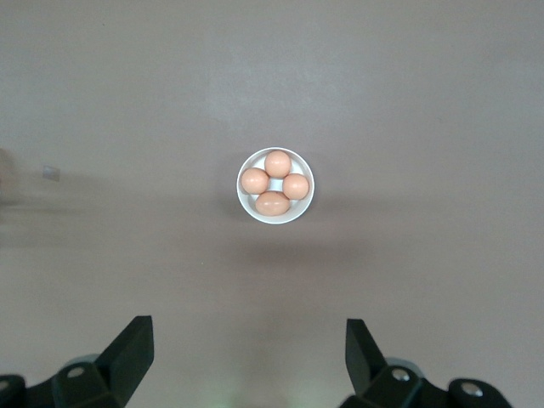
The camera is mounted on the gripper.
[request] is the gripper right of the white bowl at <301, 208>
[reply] no
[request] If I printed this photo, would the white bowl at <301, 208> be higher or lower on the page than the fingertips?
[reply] higher
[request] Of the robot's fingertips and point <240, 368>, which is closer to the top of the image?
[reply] the robot's fingertips
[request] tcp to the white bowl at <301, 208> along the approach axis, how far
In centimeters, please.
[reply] 36.0
